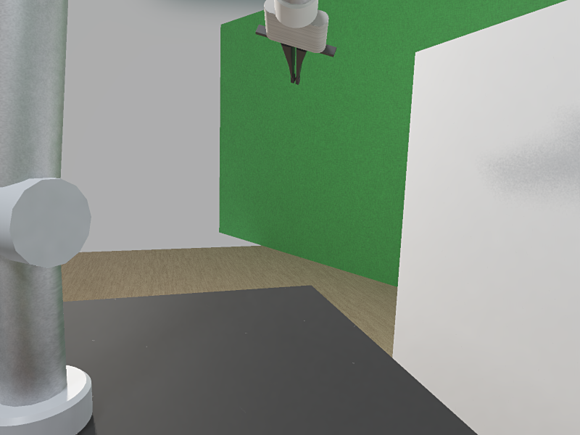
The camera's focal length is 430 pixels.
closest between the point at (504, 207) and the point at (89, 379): the point at (89, 379)
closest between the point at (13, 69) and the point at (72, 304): the point at (13, 69)
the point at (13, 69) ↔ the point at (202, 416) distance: 326 millimetres
